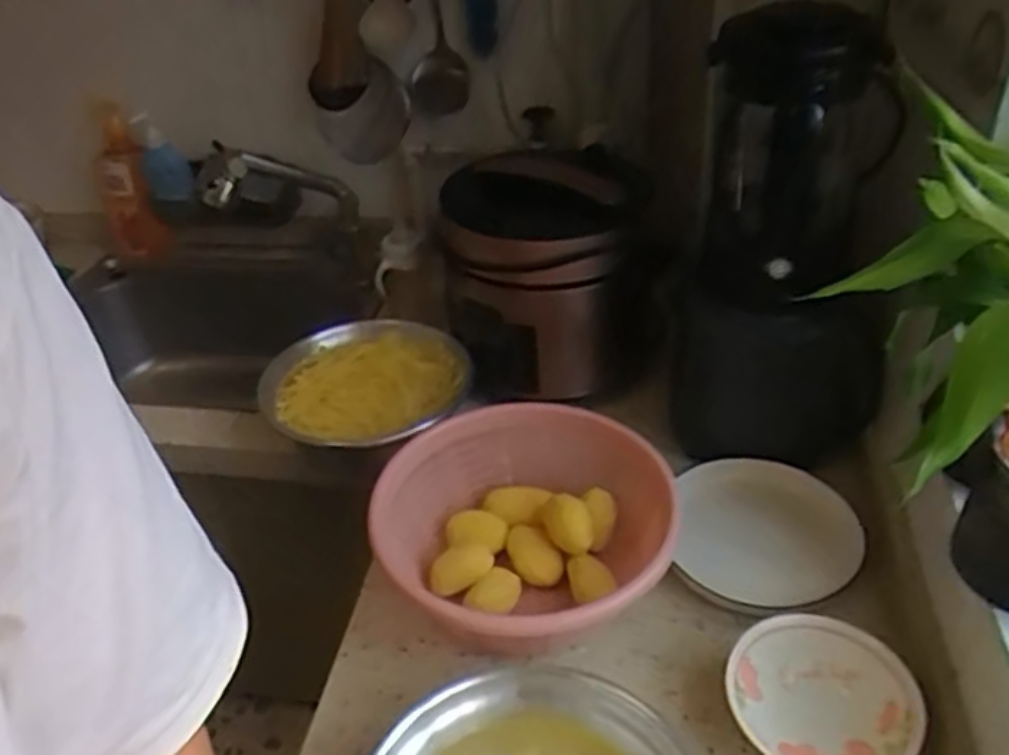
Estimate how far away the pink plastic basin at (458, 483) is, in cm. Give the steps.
Opposite edges: (367, 522), (678, 522)
True size ≈ 30.5 cm
Size in the image = 678 - 367 = 311 px
Focal length ≈ 830 px
Depth = focal length · true size / size in the image = 830 · 30.5 / 311 = 81.4 cm
